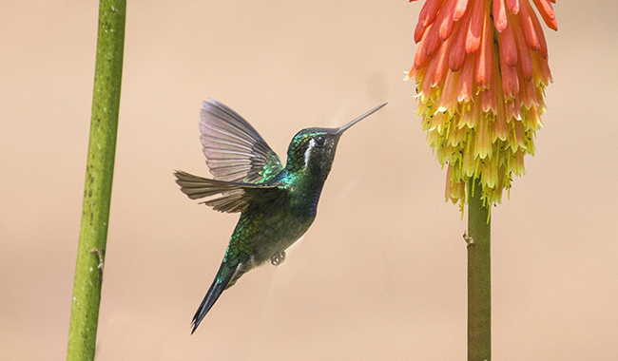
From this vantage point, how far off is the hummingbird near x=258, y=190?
Approximately 0.321 m
